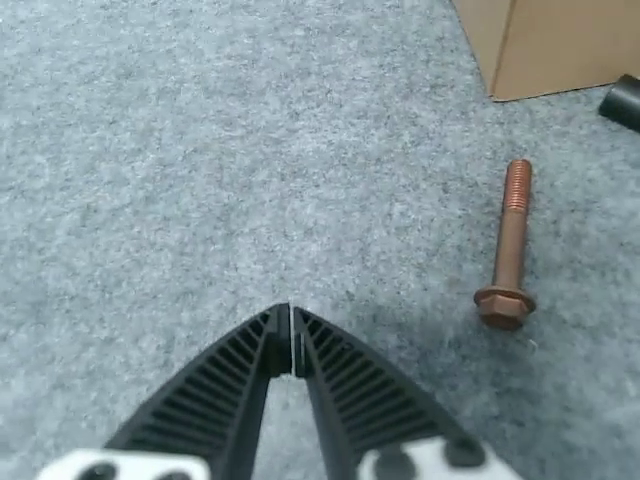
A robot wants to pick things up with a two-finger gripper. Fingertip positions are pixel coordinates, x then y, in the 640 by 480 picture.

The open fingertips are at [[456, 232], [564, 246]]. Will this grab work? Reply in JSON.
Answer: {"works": true}

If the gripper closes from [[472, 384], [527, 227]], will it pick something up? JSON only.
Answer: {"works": false, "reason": "finger_hits_object"}

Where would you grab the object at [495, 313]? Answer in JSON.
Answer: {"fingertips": [[464, 234], [555, 243]]}

